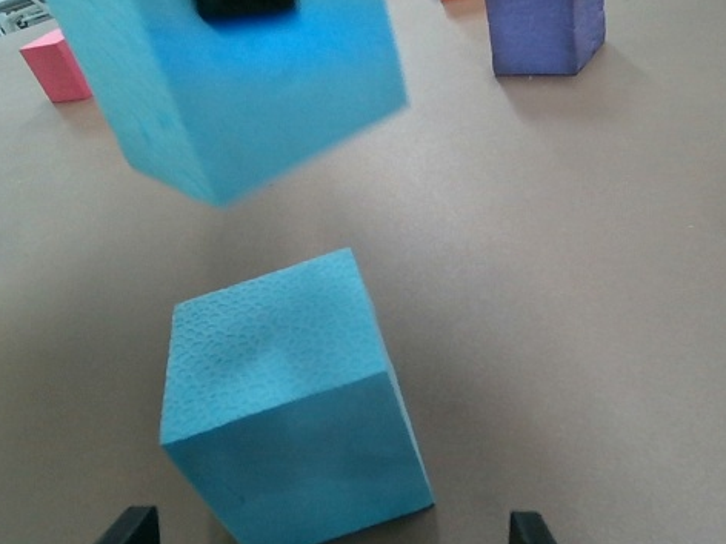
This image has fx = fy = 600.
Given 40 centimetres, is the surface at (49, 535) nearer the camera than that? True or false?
true

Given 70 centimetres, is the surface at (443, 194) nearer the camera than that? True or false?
true

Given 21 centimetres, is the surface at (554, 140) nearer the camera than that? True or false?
false

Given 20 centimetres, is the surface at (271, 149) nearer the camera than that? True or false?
true

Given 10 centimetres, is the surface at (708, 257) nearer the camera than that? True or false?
false

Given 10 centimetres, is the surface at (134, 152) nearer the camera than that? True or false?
false

